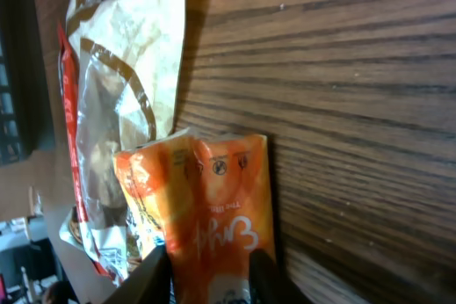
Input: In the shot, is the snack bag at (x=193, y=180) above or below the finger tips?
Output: above
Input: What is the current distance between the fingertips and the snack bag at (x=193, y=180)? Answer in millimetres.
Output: 31 millimeters
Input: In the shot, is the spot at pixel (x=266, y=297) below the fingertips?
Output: yes
